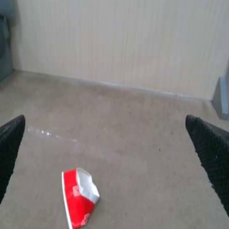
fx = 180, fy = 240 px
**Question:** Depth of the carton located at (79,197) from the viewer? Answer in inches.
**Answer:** approximately 20.4 inches

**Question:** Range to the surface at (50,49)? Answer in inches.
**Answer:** approximately 42.9 inches

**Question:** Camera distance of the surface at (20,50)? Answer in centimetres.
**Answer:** approximately 112.7 centimetres

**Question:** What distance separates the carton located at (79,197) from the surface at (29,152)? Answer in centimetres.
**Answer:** approximately 27.9 centimetres

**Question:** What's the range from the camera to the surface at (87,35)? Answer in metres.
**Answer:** approximately 1.016 metres

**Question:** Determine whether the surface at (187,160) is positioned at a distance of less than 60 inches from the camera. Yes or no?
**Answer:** yes

